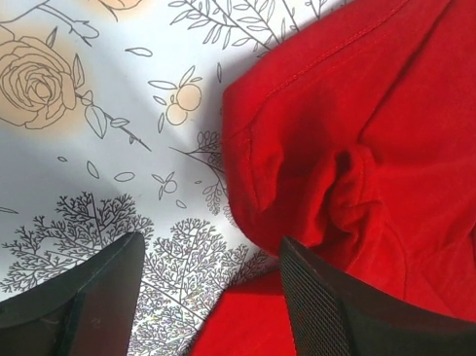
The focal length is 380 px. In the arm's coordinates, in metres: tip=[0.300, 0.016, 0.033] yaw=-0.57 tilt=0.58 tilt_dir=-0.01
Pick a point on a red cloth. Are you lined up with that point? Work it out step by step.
Red cloth: pixel (378, 132)
Spot straight below the gripper: (185, 214)
Error right in the picture ~ 0.097 m
Error up in the picture ~ 0.023 m
Picture right, in the arm's axes = (cos(yaw), sin(yaw)) = (cos(-0.57), sin(-0.57)) = (0.842, -0.540)
Picture up, in the arm's axes = (-sin(yaw), cos(yaw)) = (0.540, 0.842)
Move = error right * picture right + error up * picture up = 0.097 * (0.842, -0.540) + 0.023 * (0.540, 0.842) = (0.094, -0.033) m
Target = tip + move = (0.300, 0.016) + (0.094, -0.033) = (0.394, -0.017) m
Length of the move = sqrt(0.094**2 + (-0.033)**2) = 0.100 m
Lined up (within 0.02 m)? 0.100 >= 0.02, so no
